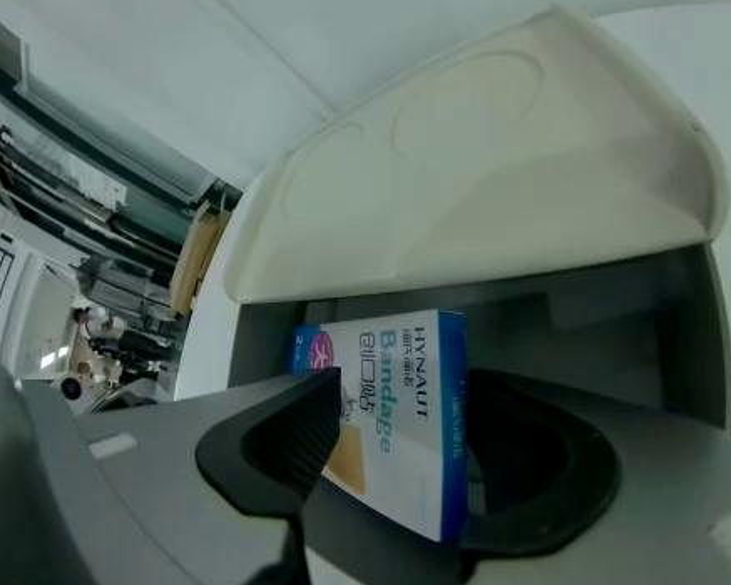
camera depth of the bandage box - 9.1 cm.
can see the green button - No.
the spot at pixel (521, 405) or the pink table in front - Not in view.
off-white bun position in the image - Not found.
